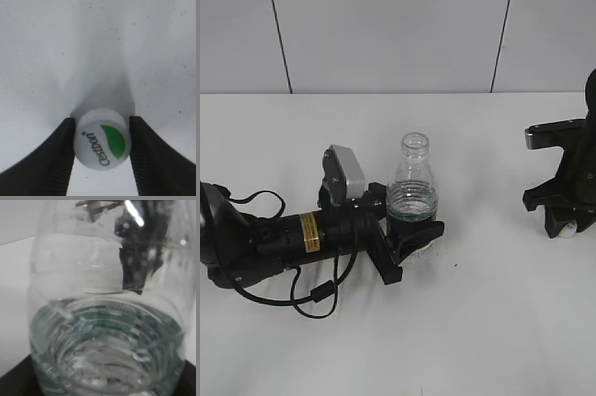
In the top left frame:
> Measure the width of the cap at pixel x=102, y=138 from the image.
roughly 1.2 inches
> Find the depth of the cap at pixel x=102, y=138.
roughly 4.1 inches
